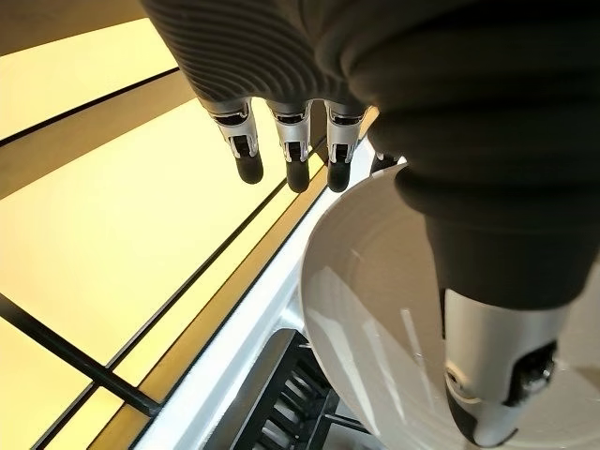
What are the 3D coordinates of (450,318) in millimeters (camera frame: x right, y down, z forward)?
(35, 19, 72)

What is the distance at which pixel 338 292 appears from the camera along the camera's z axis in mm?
211

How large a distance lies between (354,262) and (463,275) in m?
0.143

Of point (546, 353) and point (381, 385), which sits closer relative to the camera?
point (546, 353)

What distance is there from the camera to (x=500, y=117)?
45 millimetres

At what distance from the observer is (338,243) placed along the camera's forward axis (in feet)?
0.654

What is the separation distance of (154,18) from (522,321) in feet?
0.356

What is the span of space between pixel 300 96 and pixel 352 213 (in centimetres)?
10.0

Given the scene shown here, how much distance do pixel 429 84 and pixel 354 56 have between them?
0.60 inches

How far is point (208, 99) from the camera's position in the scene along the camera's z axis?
10.6 centimetres

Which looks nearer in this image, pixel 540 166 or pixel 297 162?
pixel 540 166

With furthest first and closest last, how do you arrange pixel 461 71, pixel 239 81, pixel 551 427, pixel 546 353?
1. pixel 551 427
2. pixel 239 81
3. pixel 546 353
4. pixel 461 71

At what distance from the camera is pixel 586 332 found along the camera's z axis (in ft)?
0.488

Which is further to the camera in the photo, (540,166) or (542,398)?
(542,398)

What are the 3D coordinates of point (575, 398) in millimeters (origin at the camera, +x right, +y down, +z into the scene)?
(143, 83, 154)

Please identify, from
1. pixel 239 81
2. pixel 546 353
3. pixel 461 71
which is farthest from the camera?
pixel 239 81

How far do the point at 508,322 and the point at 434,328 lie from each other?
0.446ft

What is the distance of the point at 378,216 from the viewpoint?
0.184 metres

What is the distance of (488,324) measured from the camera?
6.4cm

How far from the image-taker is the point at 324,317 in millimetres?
214

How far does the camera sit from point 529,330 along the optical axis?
0.061 m

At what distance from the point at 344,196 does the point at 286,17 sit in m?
0.126

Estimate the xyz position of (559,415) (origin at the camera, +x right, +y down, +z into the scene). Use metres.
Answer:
(0.138, 0.095, 0.159)
